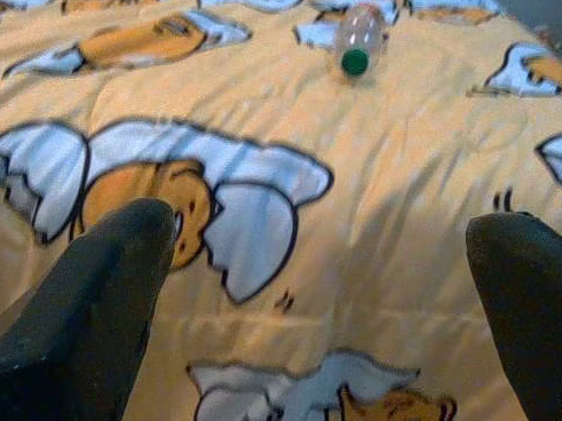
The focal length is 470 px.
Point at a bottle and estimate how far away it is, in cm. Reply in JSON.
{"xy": [362, 36], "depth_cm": 51.2}
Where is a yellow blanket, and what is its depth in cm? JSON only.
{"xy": [156, 68], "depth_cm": 50.2}
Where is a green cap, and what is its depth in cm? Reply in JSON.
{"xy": [354, 64], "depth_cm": 47.7}
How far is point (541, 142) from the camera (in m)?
0.428
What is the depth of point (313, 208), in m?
0.402
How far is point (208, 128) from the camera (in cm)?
43.0
